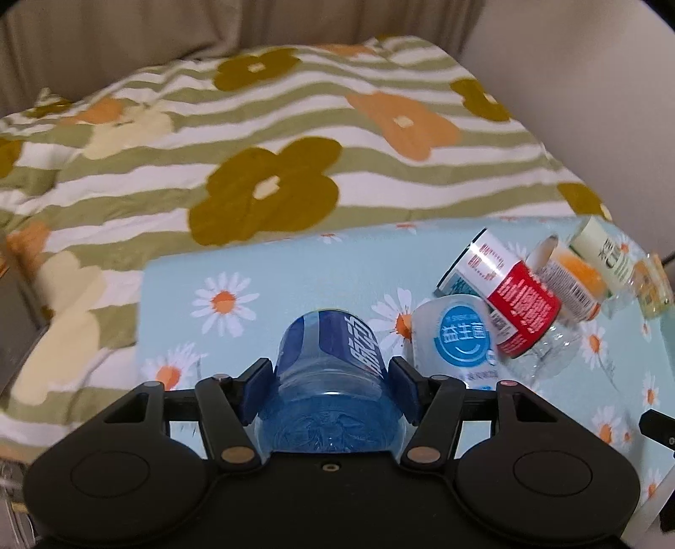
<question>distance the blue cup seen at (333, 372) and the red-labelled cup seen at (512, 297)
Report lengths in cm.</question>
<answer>around 15.4 cm</answer>
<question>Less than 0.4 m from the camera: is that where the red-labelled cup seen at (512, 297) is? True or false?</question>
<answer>true</answer>
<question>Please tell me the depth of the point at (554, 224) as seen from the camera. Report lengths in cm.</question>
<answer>around 32.6 cm</answer>
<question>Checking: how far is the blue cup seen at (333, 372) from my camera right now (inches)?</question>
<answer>around 4.8 in</answer>
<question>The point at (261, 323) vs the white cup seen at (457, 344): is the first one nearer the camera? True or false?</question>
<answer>false</answer>
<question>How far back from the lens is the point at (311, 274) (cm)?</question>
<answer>around 25.2 cm</answer>
